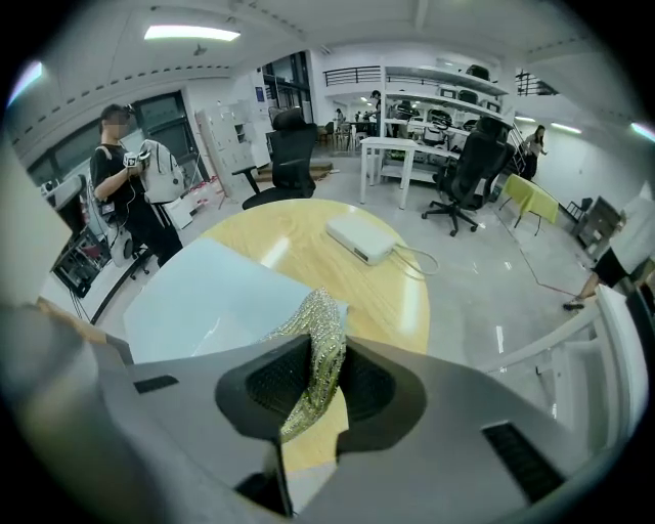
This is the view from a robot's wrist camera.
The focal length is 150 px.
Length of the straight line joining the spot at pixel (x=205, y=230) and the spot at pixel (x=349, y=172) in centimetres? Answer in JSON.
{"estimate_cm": 302}
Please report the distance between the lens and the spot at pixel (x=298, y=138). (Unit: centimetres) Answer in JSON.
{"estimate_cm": 119}
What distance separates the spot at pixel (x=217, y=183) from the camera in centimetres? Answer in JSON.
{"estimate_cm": 252}
